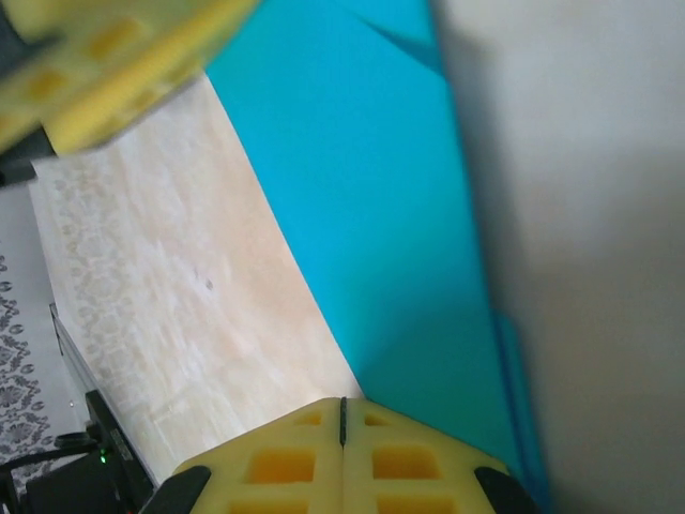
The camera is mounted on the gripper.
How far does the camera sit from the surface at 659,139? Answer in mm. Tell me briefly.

45 mm.

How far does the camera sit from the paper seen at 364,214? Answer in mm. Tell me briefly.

78 mm.

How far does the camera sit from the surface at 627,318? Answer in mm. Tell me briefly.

51 mm.

